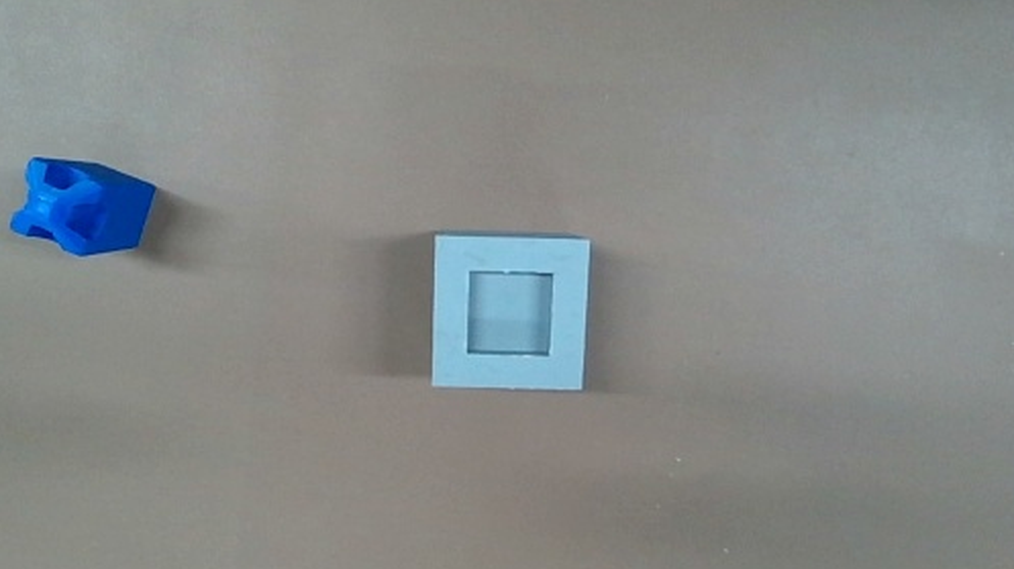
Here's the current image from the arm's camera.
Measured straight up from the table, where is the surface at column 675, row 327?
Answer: roughly 0.0 inches
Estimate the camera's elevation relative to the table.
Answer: roughly 21.2 inches
